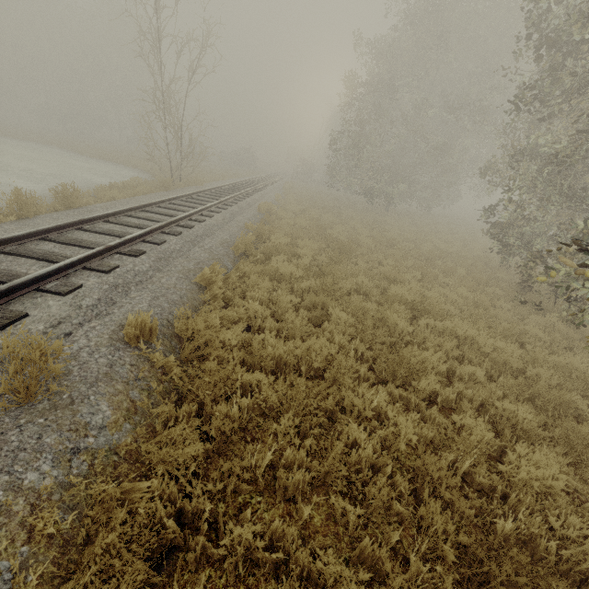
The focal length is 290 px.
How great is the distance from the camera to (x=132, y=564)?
2.08 m

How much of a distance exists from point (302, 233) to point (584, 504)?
11.6 metres

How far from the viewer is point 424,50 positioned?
17.3 m

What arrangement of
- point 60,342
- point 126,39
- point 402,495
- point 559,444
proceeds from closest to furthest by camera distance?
point 60,342
point 402,495
point 559,444
point 126,39

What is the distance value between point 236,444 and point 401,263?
925 centimetres

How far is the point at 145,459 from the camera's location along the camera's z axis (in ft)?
10.0

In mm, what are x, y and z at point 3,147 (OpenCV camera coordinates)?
(-22826, -11503, 23078)

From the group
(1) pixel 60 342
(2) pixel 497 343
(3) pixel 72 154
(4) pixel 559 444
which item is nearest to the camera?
(1) pixel 60 342

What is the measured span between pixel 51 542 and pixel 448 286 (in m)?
10.4

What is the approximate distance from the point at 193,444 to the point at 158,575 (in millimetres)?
960

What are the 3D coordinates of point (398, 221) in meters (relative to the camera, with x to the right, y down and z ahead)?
(7.50, -5.30, 21.34)

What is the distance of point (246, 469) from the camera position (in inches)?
125

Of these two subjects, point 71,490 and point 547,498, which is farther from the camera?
point 547,498

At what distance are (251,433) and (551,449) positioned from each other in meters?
4.08

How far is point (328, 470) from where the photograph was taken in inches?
127

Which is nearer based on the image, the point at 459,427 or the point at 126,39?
the point at 459,427

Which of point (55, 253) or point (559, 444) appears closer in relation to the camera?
point (559, 444)

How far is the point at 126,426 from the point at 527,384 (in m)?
6.28

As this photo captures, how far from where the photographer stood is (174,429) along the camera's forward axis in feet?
10.3

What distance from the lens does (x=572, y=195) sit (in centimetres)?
890

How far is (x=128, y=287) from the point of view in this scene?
17.1 ft

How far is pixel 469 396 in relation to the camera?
4.72m
